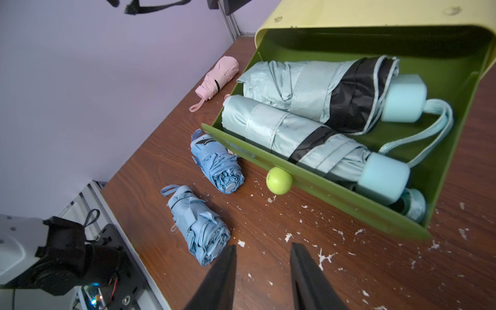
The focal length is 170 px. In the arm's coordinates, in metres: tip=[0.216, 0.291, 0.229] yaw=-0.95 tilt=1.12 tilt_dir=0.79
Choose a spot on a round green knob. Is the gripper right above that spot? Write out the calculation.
Round green knob: pixel (279, 180)
Going straight down, the gripper lands at: (301, 278)
Error right in the image ≈ 0.010 m (measured in the arm's xy plane; from this camera angle, the point appears left of the landing spot)
Error up in the image ≈ 0.058 m
Image right, in the arm's axes = (cos(yaw), sin(yaw)) = (cos(-0.95), sin(-0.95)) = (0.582, -0.813)
Image up, in the arm's axes = (-sin(yaw), cos(yaw)) = (0.813, 0.582)
Move = error right × image right + error up × image up = 0.010 × (0.582, -0.813) + 0.058 × (0.813, 0.582) = (0.053, 0.026) m
New position = tip + move = (0.216, 0.291) + (0.053, 0.026) = (0.269, 0.317) m
Distance to move = √(0.053² + 0.026²) = 0.059 m
Lined up (within 0.02 m)? 0.059 ≥ 0.02, so no
